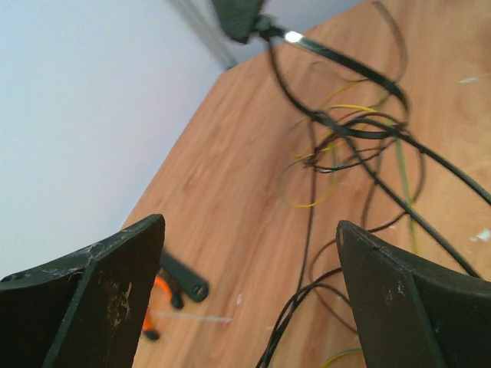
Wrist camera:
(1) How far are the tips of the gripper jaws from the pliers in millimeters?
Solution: approx 227 millimeters
